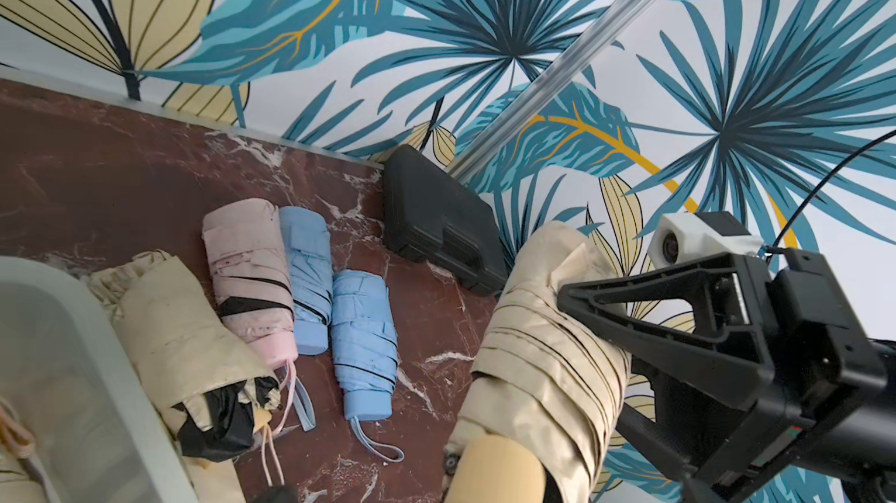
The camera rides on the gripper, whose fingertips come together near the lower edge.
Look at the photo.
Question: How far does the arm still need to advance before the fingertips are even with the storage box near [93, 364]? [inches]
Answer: 3.0 inches

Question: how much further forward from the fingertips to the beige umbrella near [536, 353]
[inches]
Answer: 2.7 inches

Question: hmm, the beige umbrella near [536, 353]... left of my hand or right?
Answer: Right

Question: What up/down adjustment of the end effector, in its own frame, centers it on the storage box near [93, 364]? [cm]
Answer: 2.3 centimetres down

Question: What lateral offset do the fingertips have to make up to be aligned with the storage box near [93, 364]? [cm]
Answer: 17.3 centimetres left

